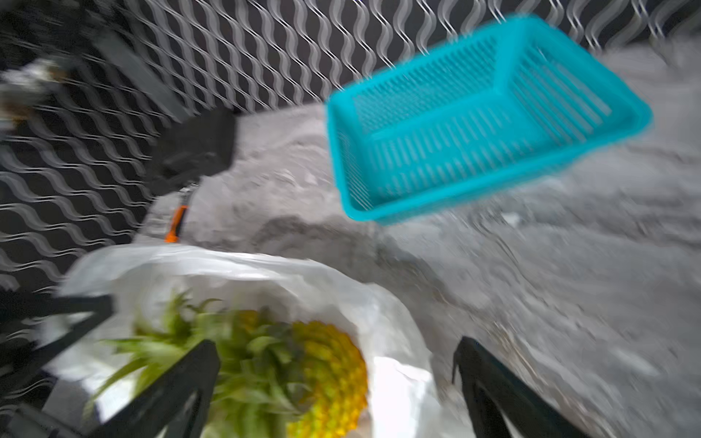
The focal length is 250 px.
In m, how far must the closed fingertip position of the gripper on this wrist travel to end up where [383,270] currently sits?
0.30

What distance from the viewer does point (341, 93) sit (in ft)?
1.46

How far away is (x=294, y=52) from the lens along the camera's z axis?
22.60 inches

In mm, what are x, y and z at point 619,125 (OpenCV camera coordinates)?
(330, -98, 289)

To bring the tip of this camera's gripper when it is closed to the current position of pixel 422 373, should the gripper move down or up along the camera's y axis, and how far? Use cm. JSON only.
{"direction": "down", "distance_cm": 6.2}

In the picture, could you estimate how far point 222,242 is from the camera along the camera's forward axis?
1.688 ft

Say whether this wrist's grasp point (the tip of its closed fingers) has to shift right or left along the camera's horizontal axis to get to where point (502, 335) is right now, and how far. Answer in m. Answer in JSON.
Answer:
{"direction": "right", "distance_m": 0.199}

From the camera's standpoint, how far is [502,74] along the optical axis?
1.467 feet

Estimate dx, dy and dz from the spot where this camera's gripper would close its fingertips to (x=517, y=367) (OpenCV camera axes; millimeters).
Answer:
(205, 114, 189)

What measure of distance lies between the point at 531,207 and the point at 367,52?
17.56 inches

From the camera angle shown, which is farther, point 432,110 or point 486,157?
point 432,110

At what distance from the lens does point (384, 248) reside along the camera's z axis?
1.317 feet

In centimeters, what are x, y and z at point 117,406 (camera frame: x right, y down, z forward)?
(-20.2, 16.2, 22.1)

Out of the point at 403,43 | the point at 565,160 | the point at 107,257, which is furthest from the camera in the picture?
the point at 403,43

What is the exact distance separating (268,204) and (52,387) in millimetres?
539

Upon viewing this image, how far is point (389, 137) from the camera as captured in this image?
51.1cm

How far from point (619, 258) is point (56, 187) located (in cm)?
100.7

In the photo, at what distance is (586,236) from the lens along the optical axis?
325 mm

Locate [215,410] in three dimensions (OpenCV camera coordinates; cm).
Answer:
(-8.7, 12.8, 17.1)

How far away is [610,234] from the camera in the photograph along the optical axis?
1.043ft

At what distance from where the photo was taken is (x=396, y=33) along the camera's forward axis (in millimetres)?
523

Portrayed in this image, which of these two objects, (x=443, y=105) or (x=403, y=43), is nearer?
(x=443, y=105)

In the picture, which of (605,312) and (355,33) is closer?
(605,312)

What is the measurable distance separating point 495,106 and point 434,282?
340mm

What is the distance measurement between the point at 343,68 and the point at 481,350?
0.63 meters

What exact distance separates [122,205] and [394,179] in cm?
70.8

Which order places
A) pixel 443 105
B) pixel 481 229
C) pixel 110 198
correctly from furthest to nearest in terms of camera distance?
pixel 110 198, pixel 443 105, pixel 481 229
